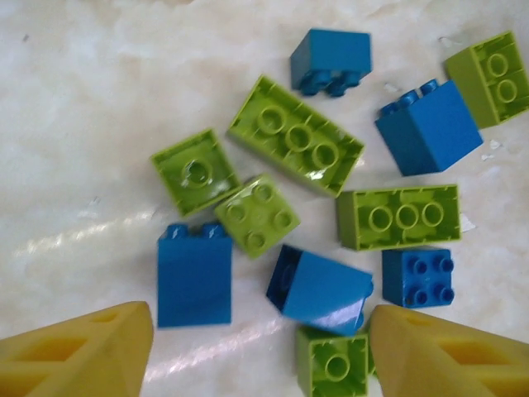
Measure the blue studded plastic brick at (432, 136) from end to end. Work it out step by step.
Actual span ≈ 4.4 cm
Opposite edges: (408, 92), (448, 166)
Span in the image = √((448 − 408)² + (166 − 92)²) = 84 px
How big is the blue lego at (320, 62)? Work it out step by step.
Actual span ≈ 4.3 cm
Opposite edges: (290, 61), (371, 64)
Span in the image = √((371 − 290)² + (64 − 61)²) = 81 px
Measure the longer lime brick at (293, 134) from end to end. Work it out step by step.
Actual span ≈ 6.3 cm
Opposite edges: (244, 103), (350, 171)
Span in the image = √((350 − 244)² + (171 − 103)²) = 126 px
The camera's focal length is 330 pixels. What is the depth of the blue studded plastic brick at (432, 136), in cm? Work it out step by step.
Depth = focal length × actual span / span in the image = 330 × 4.4 / 84 = 17.3 cm
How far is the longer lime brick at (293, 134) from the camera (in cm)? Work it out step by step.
Depth = focal length × actual span / span in the image = 330 × 6.3 / 126 = 16.5 cm
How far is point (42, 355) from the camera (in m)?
0.069
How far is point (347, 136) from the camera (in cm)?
16.4
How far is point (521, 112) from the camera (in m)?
0.187
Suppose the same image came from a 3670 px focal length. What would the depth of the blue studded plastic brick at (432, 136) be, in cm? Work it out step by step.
Depth = focal length × actual span / span in the image = 3670 × 4.4 / 84 = 192.2 cm
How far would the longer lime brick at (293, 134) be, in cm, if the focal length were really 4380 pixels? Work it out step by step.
Depth = focal length × actual span / span in the image = 4380 × 6.3 / 126 = 219.0 cm
